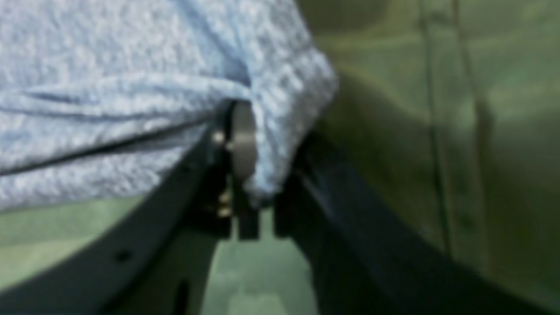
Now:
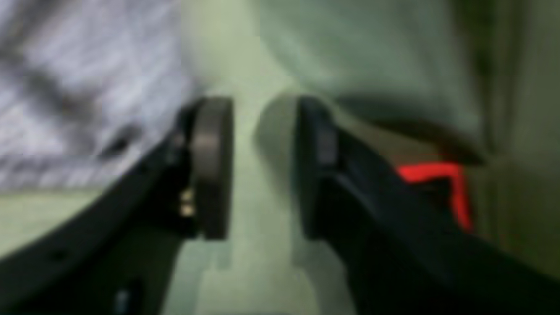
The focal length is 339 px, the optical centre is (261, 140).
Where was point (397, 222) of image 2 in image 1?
on the gripper
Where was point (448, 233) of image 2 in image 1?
on the gripper
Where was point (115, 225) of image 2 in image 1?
on the gripper
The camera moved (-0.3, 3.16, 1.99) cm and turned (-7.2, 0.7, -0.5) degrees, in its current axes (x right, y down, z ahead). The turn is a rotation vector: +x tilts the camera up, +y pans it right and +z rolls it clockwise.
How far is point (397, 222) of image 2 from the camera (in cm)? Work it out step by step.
In image 1: it moves with the camera, so can't triangulate
Estimated depth ≈ 6.4 cm
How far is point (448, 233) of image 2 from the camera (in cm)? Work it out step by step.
In image 1: it moves with the camera, so can't triangulate
Estimated depth ≈ 6.1 cm
